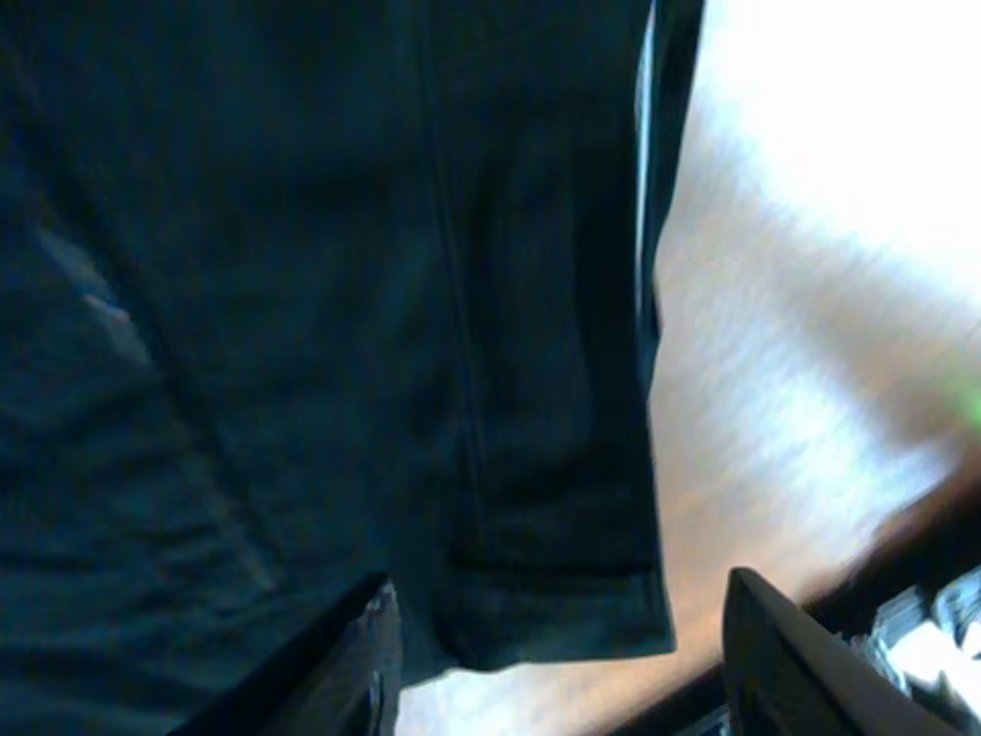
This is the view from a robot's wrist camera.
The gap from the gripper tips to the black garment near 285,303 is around 10.5cm.
